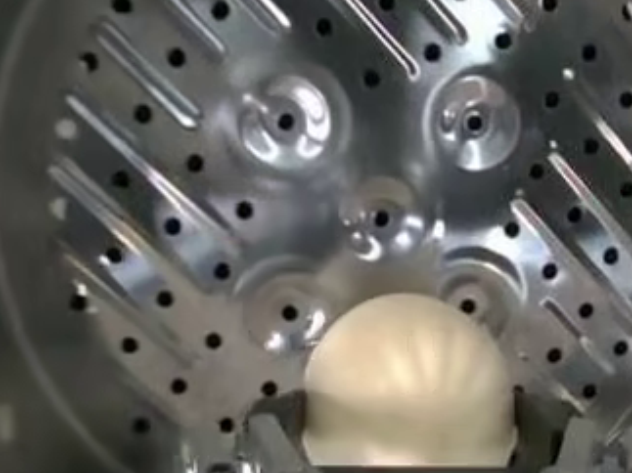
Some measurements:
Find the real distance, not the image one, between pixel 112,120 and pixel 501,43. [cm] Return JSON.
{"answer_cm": 14.4}

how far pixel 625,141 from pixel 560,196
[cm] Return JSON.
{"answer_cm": 3.3}

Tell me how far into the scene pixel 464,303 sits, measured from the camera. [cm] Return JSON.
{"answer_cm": 24.9}

